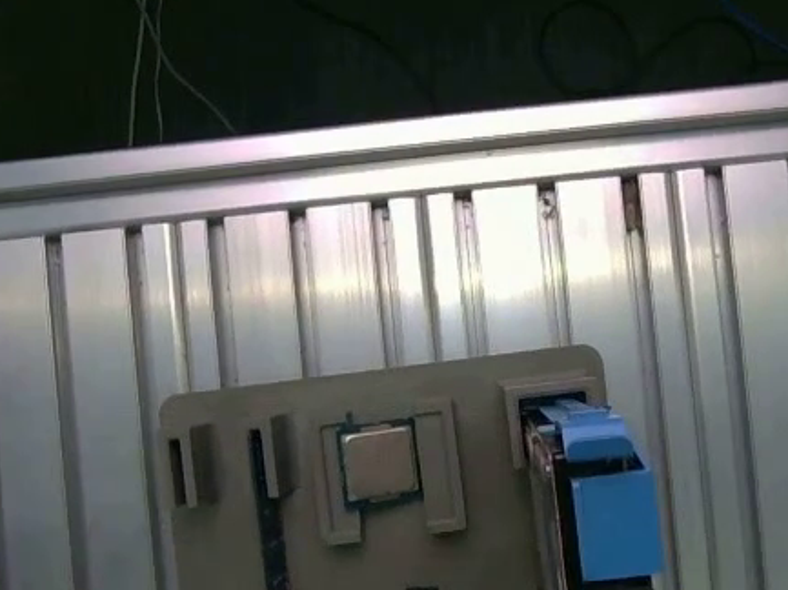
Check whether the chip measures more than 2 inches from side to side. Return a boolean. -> False
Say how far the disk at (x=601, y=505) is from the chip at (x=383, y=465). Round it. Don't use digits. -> Six inches
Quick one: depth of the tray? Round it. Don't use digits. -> Thirteen inches
